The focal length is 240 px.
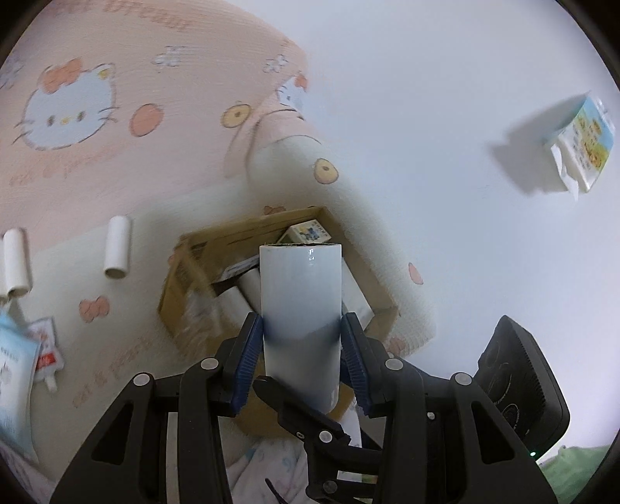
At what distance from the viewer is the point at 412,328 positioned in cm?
41.3

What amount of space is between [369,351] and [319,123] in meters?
0.551

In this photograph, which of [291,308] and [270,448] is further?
[270,448]

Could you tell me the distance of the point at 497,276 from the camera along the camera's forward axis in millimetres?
401

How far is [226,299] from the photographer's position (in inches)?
14.27

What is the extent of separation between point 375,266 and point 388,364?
1.193ft

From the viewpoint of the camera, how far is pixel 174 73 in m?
0.281

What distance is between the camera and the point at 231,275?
37.3cm

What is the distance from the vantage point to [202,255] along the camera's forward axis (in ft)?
0.871

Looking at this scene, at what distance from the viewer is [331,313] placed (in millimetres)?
112

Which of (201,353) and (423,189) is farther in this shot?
(423,189)

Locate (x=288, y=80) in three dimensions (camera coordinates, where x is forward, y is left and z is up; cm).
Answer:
(45.3, 4.1, 41.6)

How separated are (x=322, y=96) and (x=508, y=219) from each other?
0.524 meters

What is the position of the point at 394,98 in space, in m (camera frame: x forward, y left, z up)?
(0.436, -0.205, 0.363)

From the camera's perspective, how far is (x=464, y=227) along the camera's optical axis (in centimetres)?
42.8

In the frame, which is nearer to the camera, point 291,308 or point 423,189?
point 291,308

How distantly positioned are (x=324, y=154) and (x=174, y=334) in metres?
0.428

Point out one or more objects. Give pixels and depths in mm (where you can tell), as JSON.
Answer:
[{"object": "cardboard box", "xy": [174, 295], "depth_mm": 249}, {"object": "pale blue-white cylinder", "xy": [301, 310], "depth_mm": 106}, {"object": "tissue pack", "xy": [581, 144]}, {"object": "pink cartoon-cat blanket", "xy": [96, 155]}]
